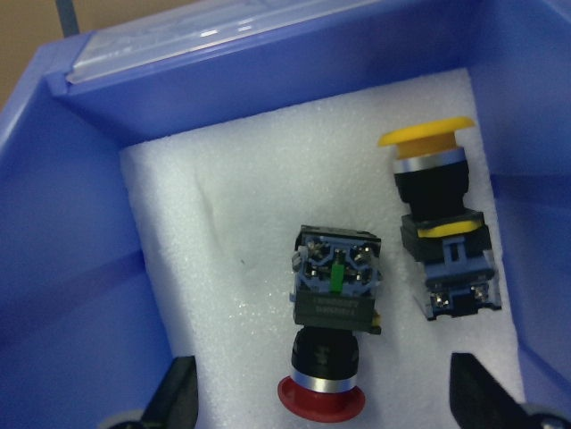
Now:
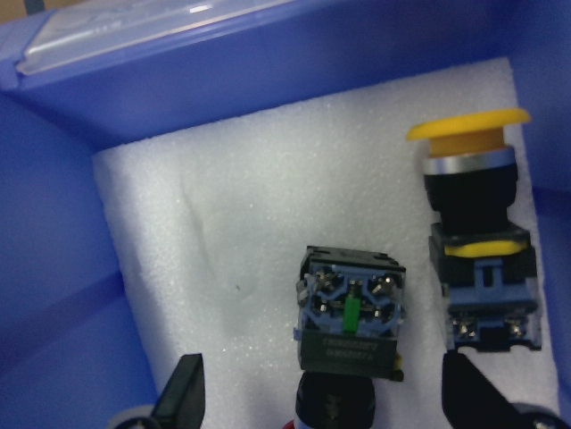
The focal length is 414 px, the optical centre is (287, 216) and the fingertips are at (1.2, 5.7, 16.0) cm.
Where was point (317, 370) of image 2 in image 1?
[308, 324]
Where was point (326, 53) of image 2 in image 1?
[317, 66]
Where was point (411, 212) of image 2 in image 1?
[389, 196]
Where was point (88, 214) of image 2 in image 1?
[114, 201]
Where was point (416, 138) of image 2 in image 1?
[386, 144]
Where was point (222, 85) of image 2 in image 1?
[231, 91]
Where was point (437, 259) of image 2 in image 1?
[412, 241]
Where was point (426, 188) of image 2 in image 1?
[396, 184]
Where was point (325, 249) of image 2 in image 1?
[316, 227]
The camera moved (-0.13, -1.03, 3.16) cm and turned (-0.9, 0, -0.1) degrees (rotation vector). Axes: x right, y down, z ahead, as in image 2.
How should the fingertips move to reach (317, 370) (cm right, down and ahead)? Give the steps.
In image 1: (308, 324)
Lens distortion: small
Without the rotation = (308, 324) rotated by (0.9, 0, 0.1) degrees = (308, 317)
Parallax in y = 317 - 370 = -53 px
Pixels from centre = 317 - 216 = 101 px
Depth = (focal length · move down - pixels from centre · move ahead) / parallax = (414 · (-1.03) - 101 · 3.16) / (-53) = (-426.42 - 319.16) / (-53) = -745.58 / (-53) = 14.1 cm
Right of the camera = (x - centre x) · depth / focal length = (317 - 287) · 14.1 / 414 = 1.0 cm
Down from the camera = (y - centre y) · depth / focal length = (370 - 216) · 14.1 / 414 = 5.2 cm
From the fingertips = (right, down, depth) - fingertips = (1.0, 5.2, 14.1) - (1.2, 5.7, 16.0) = (-0.2, -0.5, -1.9) cm
Between the fingers? yes
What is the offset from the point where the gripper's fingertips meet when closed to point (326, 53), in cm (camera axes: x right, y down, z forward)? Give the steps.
In image 1: (317, 66)
Lens distortion: small
Without the rotation = (317, 66) rotated by (0.9, 0, 0.1) degrees = (317, 59)
Parallax in x = 317 - 326 = -9 px, too small to triangulate
Estimated depth ≈ 14.2 cm
Right of the camera = (x - centre x) · depth / focal length = (326 - 287) · 14.2 / 414 = 1.3 cm
Down from the camera = (y - centre y) · depth / focal length = (53 - 216) · 14.2 / 414 = -5.6 cm
From the fingertips = (right, down, depth) - fingertips = (1.3, -5.6, 14.2) - (1.2, 5.7, 16.0) = (0.1, -11.3, -1.8) cm
Between the fingers? no
